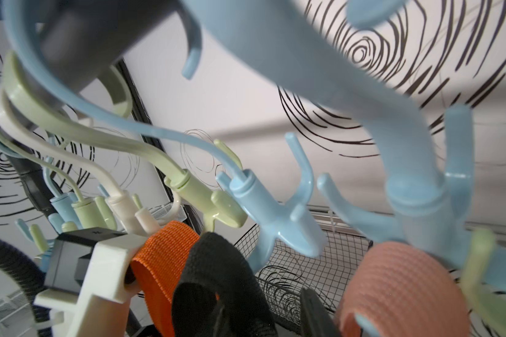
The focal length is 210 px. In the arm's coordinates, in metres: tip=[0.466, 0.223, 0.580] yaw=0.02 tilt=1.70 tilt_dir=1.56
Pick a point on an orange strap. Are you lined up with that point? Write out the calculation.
Orange strap: pixel (168, 251)
Going straight down, the gripper lands at: (270, 300)
Error right in the image ≈ -0.069 m
Error up in the image ≈ 0.043 m
Image right, in the arm's axes = (cos(yaw), sin(yaw)) = (cos(0.02), sin(0.02)) = (1.000, 0.020)
Image up, in the arm's axes = (-sin(yaw), cos(yaw)) = (-0.020, 1.000)
Move = error right × image right + error up × image up = -0.069 × (1.000, 0.020) + 0.043 × (-0.020, 1.000) = (-0.070, 0.042) m
New position = tip + move = (0.466, 0.223) + (-0.070, 0.042) = (0.396, 0.265) m
Length of the move = √((-0.070)² + 0.042²) = 0.082 m
Lined up (within 0.02 m)? 0.082 ≥ 0.02, so no
